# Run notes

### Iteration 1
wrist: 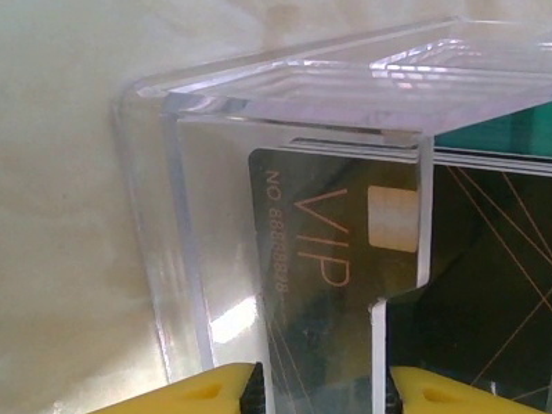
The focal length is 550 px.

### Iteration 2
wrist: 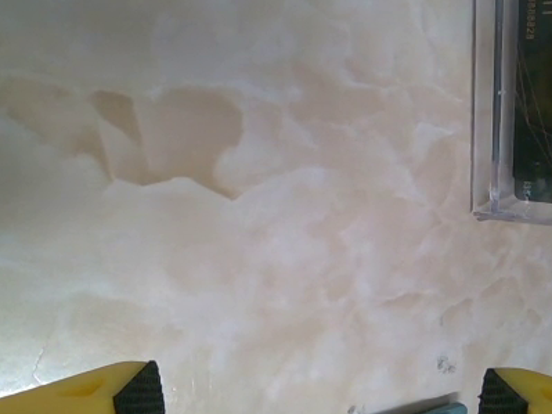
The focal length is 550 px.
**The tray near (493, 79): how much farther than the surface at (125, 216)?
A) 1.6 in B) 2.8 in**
B) 2.8 in

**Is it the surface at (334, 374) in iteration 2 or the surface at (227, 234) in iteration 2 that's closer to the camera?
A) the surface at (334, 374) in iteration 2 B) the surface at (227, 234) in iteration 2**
B) the surface at (227, 234) in iteration 2

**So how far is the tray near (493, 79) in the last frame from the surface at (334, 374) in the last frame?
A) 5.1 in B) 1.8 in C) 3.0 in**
A) 5.1 in

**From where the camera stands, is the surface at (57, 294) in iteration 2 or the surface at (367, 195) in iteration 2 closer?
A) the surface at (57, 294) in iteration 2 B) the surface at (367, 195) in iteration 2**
A) the surface at (57, 294) in iteration 2

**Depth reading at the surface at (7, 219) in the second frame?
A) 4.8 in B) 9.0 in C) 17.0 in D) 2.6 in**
A) 4.8 in

